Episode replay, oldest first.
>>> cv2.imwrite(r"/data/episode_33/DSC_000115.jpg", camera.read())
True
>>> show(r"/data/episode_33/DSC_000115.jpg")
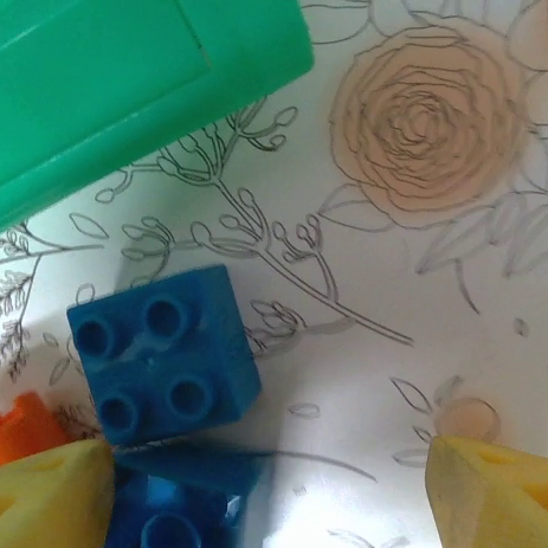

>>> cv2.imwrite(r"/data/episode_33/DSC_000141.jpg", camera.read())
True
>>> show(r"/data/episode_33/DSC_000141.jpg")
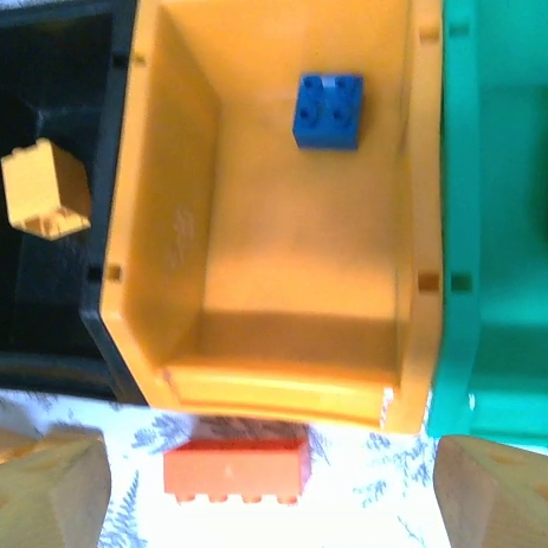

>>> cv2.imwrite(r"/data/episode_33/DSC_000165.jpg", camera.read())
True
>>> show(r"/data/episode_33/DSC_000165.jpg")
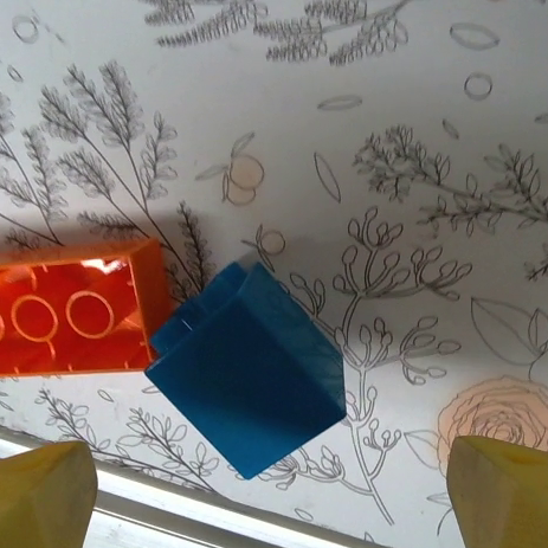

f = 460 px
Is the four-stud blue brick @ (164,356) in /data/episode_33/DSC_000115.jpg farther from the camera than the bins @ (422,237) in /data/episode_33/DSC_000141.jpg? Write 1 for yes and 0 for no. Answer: 0
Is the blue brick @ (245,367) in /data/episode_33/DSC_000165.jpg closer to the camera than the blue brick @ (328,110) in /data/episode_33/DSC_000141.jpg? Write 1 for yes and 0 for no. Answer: 1
